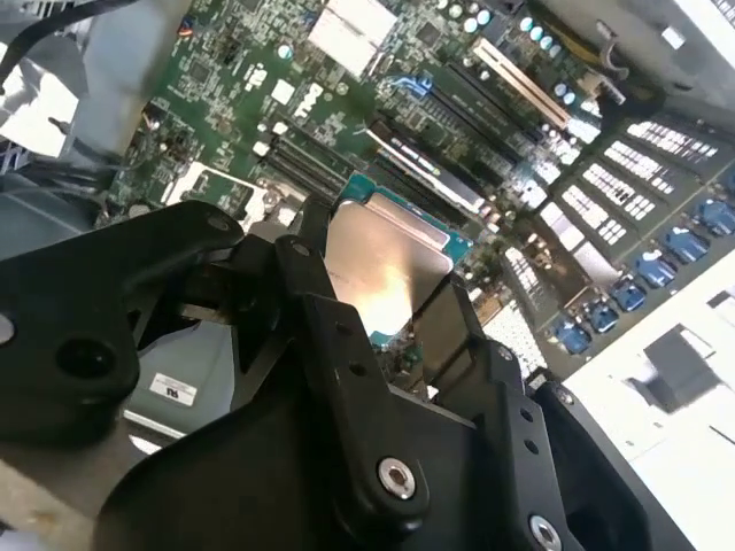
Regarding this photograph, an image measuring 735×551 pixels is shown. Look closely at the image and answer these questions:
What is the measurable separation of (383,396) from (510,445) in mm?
25

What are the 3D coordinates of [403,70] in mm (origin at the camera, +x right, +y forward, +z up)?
(25, 310, 140)

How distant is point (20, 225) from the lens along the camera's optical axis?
33.8cm

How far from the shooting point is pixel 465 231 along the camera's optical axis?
1.229 feet

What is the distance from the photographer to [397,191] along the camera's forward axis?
355 mm

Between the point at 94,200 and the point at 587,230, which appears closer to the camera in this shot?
the point at 587,230

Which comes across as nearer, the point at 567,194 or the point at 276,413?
the point at 276,413

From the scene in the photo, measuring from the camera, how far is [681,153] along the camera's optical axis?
0.875 ft

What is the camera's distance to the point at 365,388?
0.075 m

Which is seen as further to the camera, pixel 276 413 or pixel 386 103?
pixel 386 103

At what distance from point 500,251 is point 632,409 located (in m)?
0.300

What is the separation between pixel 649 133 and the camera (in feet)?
0.982

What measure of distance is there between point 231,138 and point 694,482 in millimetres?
703

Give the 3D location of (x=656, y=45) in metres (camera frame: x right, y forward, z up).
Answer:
(0.138, 0.215, 0.110)

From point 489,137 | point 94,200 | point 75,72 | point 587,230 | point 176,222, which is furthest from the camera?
point 94,200

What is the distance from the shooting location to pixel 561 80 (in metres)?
0.311

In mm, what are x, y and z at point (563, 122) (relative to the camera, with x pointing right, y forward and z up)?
(137, 315, 107)

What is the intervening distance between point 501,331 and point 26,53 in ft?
1.133

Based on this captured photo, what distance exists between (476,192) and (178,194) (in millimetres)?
207

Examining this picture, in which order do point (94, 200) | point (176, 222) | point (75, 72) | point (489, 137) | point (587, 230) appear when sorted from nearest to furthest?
1. point (176, 222)
2. point (75, 72)
3. point (587, 230)
4. point (489, 137)
5. point (94, 200)

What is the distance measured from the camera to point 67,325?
2.51 inches

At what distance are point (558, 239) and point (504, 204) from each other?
0.187 feet

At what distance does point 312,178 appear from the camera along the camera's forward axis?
34.7 cm
